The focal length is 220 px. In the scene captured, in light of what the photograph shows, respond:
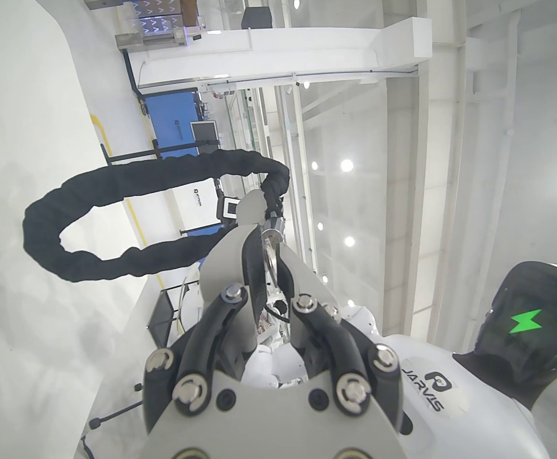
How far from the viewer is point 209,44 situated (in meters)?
3.636

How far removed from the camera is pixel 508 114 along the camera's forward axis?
166.32 inches

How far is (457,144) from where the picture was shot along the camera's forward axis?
4813 mm

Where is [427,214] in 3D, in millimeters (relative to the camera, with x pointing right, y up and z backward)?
(3447, 360, -5142)

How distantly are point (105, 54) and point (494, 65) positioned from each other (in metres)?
6.954

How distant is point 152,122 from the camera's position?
154.18 inches

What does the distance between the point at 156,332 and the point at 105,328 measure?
234.2cm

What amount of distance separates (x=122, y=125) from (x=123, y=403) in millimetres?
3098

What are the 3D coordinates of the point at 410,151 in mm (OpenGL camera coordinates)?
(3272, 1933, -5568)

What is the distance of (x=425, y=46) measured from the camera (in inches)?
156.83

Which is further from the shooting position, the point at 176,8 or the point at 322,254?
the point at 322,254

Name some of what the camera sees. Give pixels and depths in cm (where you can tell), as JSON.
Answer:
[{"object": "flat silver key", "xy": [270, 259]}, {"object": "lock", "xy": [118, 219], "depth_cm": 50.0}]

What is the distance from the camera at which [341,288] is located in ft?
23.669

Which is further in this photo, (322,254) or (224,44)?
(322,254)

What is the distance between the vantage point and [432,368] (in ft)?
1.069

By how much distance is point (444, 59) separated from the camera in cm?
435.8

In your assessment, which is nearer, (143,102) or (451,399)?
(451,399)

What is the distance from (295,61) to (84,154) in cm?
467.3
